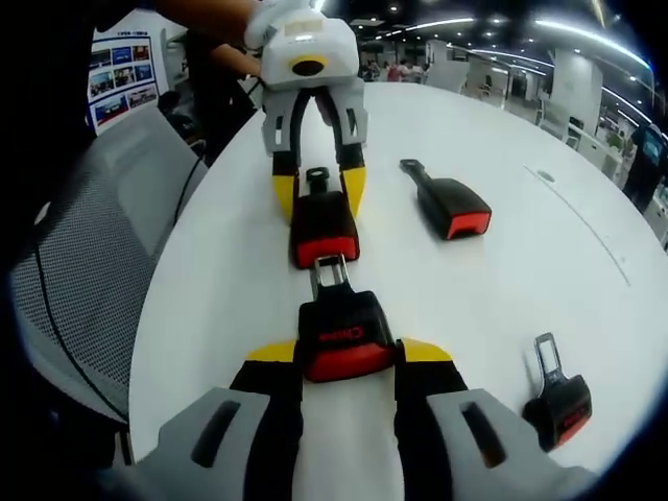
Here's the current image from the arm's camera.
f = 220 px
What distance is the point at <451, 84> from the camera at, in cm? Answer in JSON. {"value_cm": 100.8}
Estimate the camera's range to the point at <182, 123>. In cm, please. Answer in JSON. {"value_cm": 130.5}
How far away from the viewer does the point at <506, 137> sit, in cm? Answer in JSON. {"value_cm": 39.7}
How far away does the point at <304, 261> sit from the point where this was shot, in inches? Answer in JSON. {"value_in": 6.4}
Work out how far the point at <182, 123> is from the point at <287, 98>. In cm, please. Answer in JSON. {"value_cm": 197.7}
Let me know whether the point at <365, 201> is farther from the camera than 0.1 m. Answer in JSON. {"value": true}
